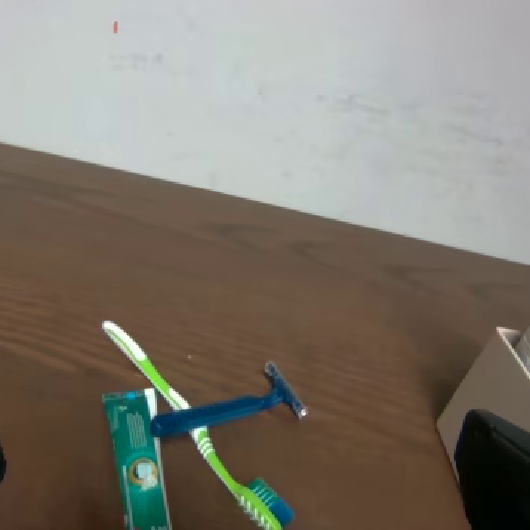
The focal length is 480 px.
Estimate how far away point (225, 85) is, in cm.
55.1
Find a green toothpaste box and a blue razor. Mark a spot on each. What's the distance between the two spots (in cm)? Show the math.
Green toothpaste box: pixel (131, 406), depth ~ 29.3 cm
Blue razor: pixel (176, 422), depth ~ 28.5 cm
Difference across the image ~ 3.0 cm
Depth difference = 29.3 - 28.5 = 0.8 cm
Distance = sqrt(difference across the image**2 + depth difference**2) = sqrt(3.0**2 + 0.8**2) = 3.1 cm
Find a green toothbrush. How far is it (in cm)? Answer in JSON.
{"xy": [255, 496], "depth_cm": 26.0}
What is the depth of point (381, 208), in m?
0.604
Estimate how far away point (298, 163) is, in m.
0.588
